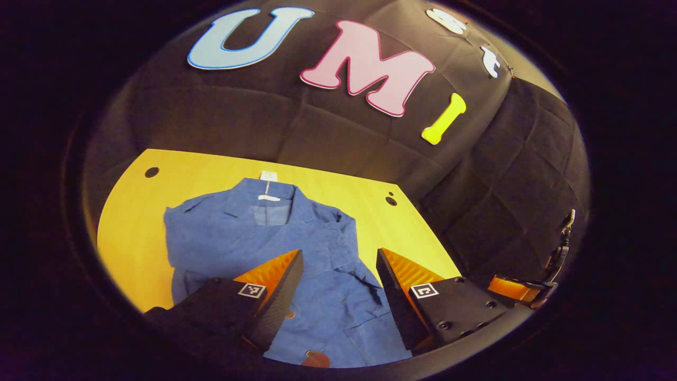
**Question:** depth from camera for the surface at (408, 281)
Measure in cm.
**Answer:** 9.0 centimeters

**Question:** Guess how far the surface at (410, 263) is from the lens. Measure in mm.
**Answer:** 113 millimeters

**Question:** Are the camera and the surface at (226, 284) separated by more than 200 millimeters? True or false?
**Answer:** false

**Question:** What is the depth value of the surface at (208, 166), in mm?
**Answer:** 393 millimeters

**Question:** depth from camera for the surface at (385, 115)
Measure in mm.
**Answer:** 446 millimeters

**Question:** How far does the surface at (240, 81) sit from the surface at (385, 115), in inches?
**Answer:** 17.1 inches

